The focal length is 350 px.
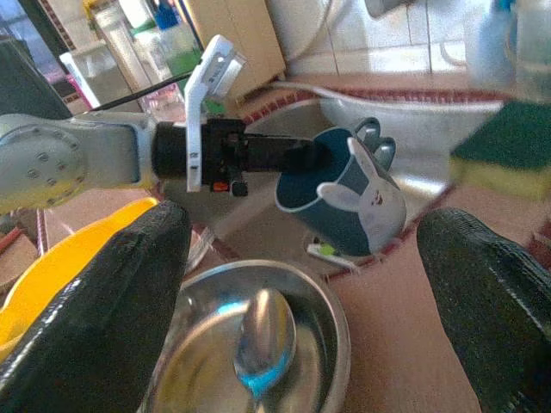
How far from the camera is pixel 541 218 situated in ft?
0.716

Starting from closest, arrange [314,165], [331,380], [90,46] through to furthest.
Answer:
[331,380] → [314,165] → [90,46]

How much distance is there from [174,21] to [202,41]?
0.061 metres

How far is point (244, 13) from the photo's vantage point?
2.027 feet

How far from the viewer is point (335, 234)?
0.878 ft

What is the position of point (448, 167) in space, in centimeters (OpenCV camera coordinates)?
(13.9, -2.7, 27.5)

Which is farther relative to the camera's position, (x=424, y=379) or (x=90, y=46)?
(x=90, y=46)

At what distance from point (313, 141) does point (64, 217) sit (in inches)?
16.85

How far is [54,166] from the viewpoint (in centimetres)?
22.0

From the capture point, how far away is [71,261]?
275mm

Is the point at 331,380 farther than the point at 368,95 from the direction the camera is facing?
No

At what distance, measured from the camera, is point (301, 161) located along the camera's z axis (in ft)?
0.968

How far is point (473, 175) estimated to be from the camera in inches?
10.21

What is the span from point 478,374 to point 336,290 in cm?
15.6

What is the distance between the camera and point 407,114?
447 mm

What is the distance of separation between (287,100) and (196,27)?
0.629ft

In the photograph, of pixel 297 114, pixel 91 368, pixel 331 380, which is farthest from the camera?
pixel 297 114

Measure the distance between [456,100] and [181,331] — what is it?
37.8cm

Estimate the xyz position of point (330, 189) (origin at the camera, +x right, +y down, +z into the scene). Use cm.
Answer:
(3.8, -0.8, 23.8)

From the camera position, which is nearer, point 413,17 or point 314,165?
point 314,165

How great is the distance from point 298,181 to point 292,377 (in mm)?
160

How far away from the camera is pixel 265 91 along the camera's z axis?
68.7cm

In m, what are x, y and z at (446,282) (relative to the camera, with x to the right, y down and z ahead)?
(0.042, 0.020, 0.084)
